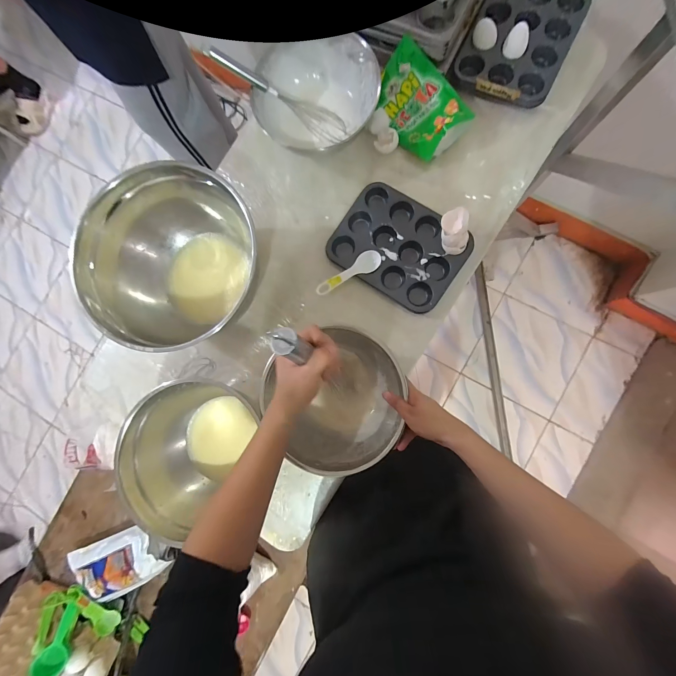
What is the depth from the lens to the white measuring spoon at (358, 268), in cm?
56.9
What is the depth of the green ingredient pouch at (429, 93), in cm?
56.7
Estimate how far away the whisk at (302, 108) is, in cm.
56.4
